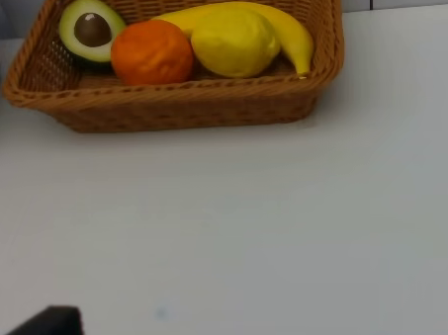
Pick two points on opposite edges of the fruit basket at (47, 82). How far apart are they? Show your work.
Real span ≈ 29.5 cm
Edge pixels: (12, 64), (342, 39)
Apparent span = √((342 − 12)² + (64 − 39)²) = 331 px
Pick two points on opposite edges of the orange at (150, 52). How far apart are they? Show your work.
Real span ≈ 7.3 cm
Edge pixels: (111, 52), (192, 52)
Apparent span = 192 − 111 = 81 px
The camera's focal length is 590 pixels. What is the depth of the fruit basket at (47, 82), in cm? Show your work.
Depth = focal length × real span ÷ apparent span = 590 × 29.5 ÷ 331 = 52.6 cm
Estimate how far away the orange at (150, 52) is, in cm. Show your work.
Depth = focal length × real span ÷ apparent span = 590 × 7.3 ÷ 81 = 53.2 cm
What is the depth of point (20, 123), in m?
0.59
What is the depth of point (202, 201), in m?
0.50
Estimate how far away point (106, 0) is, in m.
0.63
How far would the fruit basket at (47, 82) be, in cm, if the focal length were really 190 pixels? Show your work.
Depth = focal length × real span ÷ apparent span = 190 × 29.5 ÷ 331 = 16.9 cm
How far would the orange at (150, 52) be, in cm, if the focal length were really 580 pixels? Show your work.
Depth = focal length × real span ÷ apparent span = 580 × 7.3 ÷ 81 = 52.3 cm
